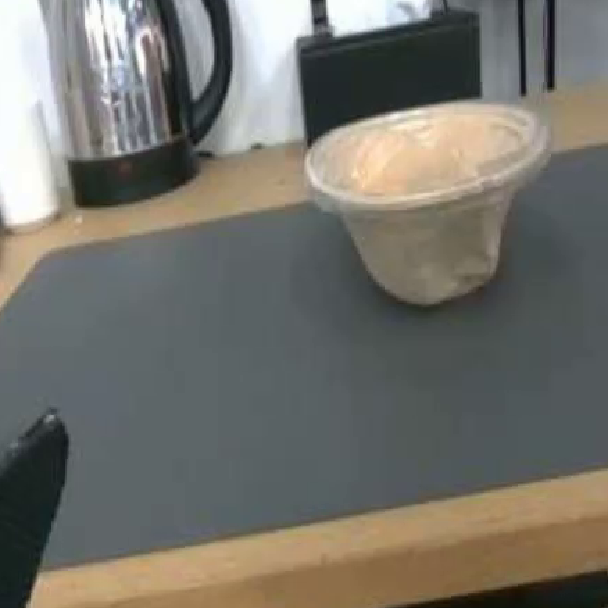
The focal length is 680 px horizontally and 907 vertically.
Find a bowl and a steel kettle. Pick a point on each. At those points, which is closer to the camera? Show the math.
Bowl: pixel (435, 251), depth: about 37.8 cm
Steel kettle: pixel (133, 120), depth: about 72.5 cm
Depths: 37.8 < 72.5
Answer: bowl
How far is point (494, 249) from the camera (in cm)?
39.6
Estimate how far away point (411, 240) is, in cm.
37.1
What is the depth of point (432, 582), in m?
0.256
